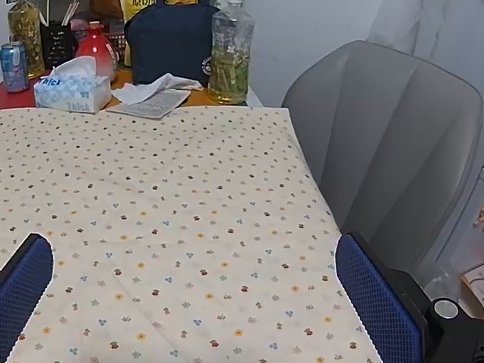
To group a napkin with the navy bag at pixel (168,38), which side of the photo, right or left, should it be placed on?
Left
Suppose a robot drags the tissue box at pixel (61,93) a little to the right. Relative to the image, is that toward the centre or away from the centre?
Toward the centre
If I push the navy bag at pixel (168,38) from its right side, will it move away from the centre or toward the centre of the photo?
Away from the centre
